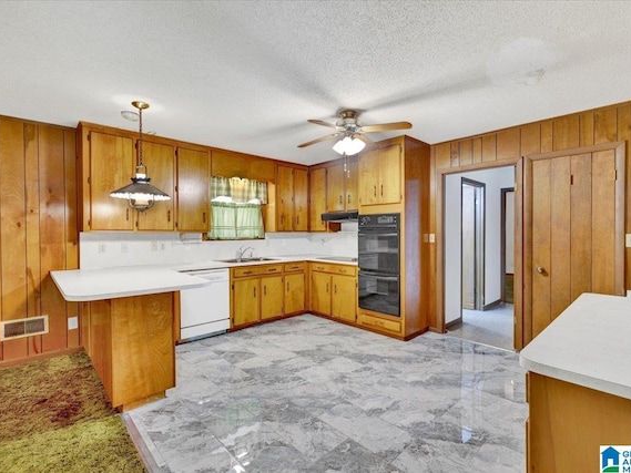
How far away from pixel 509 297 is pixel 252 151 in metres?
5.15

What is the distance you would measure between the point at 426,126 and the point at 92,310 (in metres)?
3.65

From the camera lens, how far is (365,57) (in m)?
2.09

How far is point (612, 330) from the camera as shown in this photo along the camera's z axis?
52.5 inches

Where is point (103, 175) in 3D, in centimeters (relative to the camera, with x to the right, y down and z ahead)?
(-221, -64, 344)

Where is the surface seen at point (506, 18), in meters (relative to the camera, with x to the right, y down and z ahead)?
(1.00, -1.14, 1.71)

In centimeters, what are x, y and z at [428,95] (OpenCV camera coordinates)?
(92, -115, 267)

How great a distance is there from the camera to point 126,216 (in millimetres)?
3625

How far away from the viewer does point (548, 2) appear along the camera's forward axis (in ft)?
5.24

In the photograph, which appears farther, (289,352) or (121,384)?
(289,352)

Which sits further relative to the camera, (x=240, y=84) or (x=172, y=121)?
(x=172, y=121)

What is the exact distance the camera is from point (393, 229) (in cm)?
389

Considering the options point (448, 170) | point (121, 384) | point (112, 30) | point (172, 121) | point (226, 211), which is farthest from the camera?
point (226, 211)

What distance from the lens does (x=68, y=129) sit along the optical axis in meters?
3.53

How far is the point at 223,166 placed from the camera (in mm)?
4436

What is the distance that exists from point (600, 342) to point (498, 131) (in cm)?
297

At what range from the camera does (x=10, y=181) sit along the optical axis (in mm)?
3227

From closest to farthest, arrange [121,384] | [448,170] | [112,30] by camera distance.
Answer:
[112,30]
[121,384]
[448,170]

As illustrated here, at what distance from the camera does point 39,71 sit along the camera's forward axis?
2.26 metres

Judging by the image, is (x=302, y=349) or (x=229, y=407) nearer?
(x=229, y=407)

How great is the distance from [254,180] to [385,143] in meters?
1.96

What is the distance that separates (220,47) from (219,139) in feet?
6.69

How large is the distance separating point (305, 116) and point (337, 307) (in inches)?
104
